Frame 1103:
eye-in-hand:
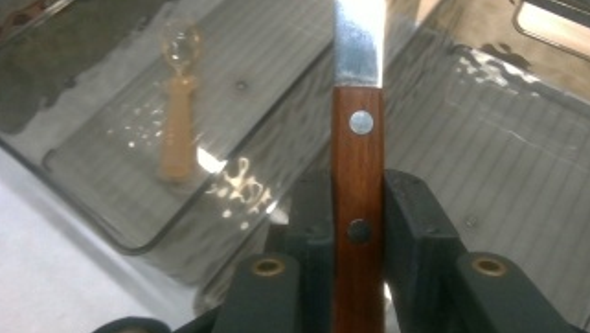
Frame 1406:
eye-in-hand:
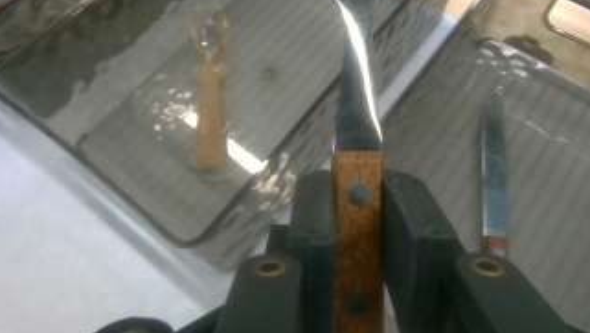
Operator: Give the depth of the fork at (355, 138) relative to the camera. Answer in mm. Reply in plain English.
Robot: Measured from the camera, the fork at (355, 138) is 89 millimetres away.
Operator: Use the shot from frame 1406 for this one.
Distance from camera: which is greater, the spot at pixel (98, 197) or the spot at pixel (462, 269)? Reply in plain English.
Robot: In terms of distance to the camera, between the spot at pixel (98, 197) and the spot at pixel (462, 269) the larger belongs to the spot at pixel (98, 197).
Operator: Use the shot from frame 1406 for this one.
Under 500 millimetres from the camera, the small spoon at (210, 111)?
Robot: yes
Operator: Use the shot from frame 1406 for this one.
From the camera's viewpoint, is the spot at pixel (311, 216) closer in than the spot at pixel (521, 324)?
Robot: no
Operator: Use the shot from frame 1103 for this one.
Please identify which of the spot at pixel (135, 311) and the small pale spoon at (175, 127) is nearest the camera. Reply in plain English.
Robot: Comparing how far the spot at pixel (135, 311) and the small pale spoon at (175, 127) are from the camera, the nearer is the spot at pixel (135, 311).
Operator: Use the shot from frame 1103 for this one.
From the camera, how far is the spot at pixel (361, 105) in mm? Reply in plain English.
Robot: From where the picture was taken, the spot at pixel (361, 105) is about 94 millimetres away.
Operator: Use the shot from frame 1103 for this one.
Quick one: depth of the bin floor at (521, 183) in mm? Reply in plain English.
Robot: As far as I can tell, the bin floor at (521, 183) is 241 millimetres from the camera.
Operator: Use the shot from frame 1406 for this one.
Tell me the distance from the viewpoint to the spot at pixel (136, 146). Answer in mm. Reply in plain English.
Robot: Looking through the camera, the spot at pixel (136, 146) is about 283 millimetres away.
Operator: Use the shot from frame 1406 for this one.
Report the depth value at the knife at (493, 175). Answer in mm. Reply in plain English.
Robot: The knife at (493, 175) sits 250 millimetres from the camera.
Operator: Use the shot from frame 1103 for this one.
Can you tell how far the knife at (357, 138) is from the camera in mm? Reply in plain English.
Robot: The camera is separated from the knife at (357, 138) by 93 millimetres.
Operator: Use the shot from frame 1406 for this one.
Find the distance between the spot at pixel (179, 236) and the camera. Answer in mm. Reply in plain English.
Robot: The distance between the lens and the spot at pixel (179, 236) is 254 millimetres.
